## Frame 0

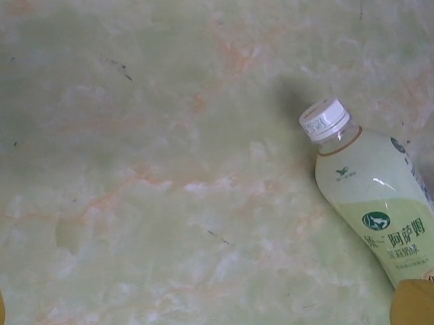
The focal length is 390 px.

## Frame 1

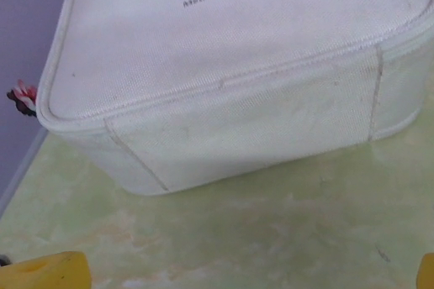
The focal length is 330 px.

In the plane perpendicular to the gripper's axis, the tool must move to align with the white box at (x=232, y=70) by 1.2 centimeters to the left and 2.0 centimeters up.
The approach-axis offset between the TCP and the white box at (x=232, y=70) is 10.8 centimeters.
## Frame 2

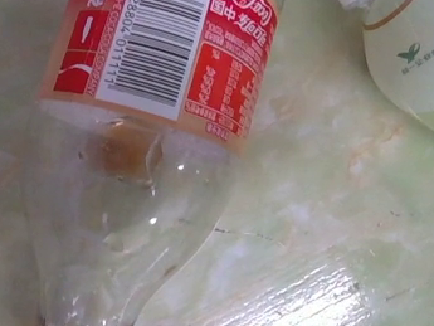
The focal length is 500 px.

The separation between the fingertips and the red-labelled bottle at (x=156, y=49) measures 5.6 centimeters.
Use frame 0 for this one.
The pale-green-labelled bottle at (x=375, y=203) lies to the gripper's right.
